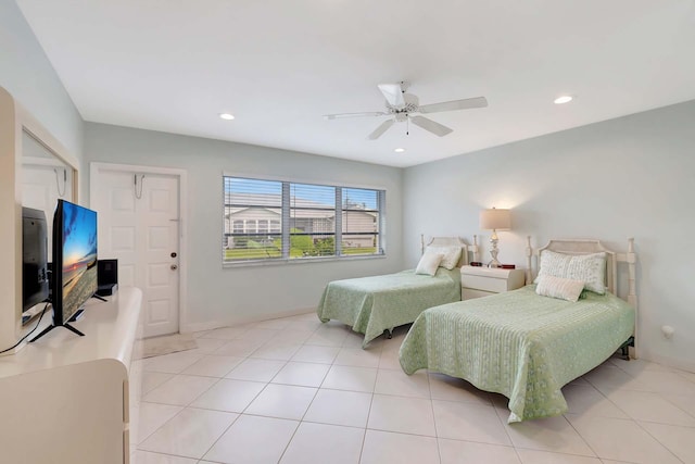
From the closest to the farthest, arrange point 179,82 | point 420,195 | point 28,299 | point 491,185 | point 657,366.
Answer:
point 28,299
point 179,82
point 657,366
point 491,185
point 420,195

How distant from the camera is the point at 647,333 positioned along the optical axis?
3.01 meters

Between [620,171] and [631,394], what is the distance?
2.16m

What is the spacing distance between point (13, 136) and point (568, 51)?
9.47ft

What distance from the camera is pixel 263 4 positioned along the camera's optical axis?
158cm

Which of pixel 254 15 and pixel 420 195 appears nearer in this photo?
pixel 254 15

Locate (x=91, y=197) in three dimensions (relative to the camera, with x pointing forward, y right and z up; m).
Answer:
(3.24, -2.74, 0.37)

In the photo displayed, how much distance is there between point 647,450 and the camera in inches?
69.7

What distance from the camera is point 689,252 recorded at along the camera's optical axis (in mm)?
2781

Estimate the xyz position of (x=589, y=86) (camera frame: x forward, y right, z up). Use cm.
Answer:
(243, 194, 117)

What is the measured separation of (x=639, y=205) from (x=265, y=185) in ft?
14.2

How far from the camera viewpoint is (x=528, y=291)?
10.9 ft

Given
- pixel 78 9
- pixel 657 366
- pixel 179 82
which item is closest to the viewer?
pixel 78 9

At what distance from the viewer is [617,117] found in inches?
124

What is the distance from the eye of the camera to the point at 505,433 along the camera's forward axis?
1934 millimetres

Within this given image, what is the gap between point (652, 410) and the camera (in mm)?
2176

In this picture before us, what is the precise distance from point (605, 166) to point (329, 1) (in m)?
3.37

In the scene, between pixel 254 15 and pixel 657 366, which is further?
pixel 657 366

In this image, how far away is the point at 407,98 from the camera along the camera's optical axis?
87.0 inches

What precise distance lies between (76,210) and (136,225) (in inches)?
87.1

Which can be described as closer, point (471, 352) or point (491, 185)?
point (471, 352)

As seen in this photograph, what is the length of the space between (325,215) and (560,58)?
11.5ft

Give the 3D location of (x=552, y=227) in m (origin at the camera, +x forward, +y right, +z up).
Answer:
(3.68, 2.49, 0.05)
